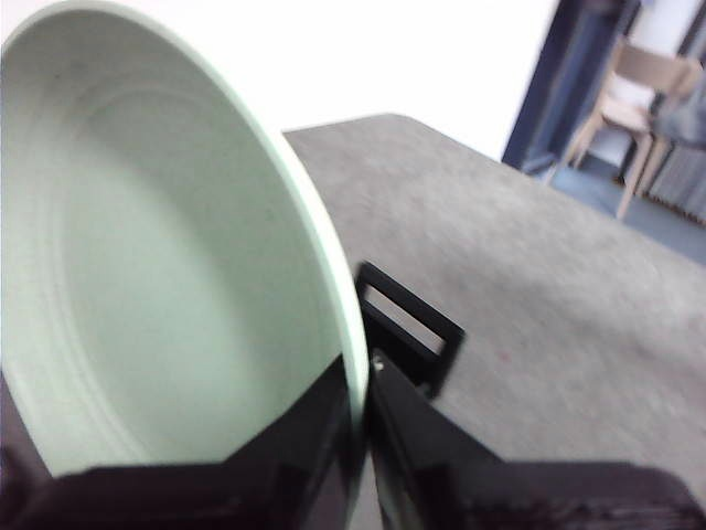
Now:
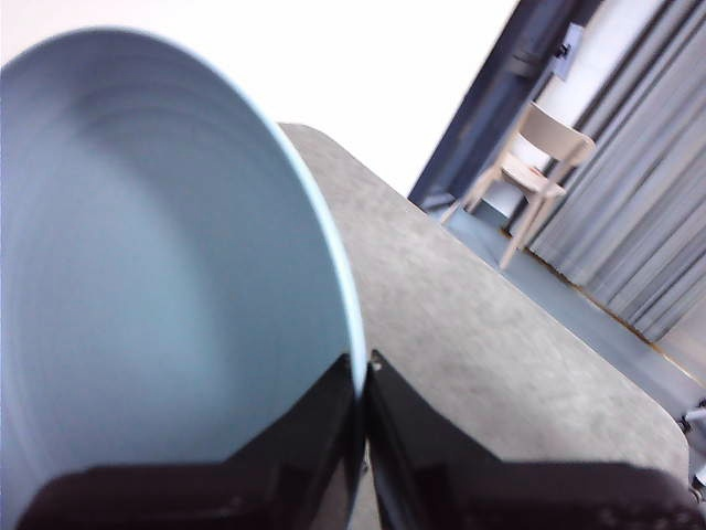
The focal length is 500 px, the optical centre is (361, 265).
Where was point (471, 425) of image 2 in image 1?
[564, 327]
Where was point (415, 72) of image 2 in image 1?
[484, 40]
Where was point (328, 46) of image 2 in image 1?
[399, 39]
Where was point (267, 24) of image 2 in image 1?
[345, 35]
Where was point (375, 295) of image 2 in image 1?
[468, 238]
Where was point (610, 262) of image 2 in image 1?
out of view
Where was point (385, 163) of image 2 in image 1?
[471, 132]
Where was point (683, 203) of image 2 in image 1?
out of view
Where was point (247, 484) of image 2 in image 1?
on the gripper
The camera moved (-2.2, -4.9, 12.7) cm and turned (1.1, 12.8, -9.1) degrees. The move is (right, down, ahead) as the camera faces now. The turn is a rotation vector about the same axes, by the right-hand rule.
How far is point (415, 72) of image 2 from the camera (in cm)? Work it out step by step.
Match in image 1: (484, 40)
Lens distortion: small
Without the rotation = (484, 40) rotated by (-1.1, -12.8, 9.1) degrees = (401, 72)
Shift in x = 401 - 415 = -14 px
Pixels from centre = 401 - 361 = 40 px
Depth = (focal length × move right - pixels from centre × move ahead) / shift = (500 × (-2.2) - 40 × 12.7) / (-14) = (-1100 - 508) / (-14) = -1608 / (-14) = 114.9 cm
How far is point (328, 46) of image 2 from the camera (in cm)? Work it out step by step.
Match in image 1: (399, 39)
Lens distortion: small
Without the rotation = (399, 39) rotated by (-1.1, -12.8, 9.1) degrees = (322, 50)
Shift in x = 322 - 328 = -6 px, too small to triangulate
Depth ≈ 85.1 cm
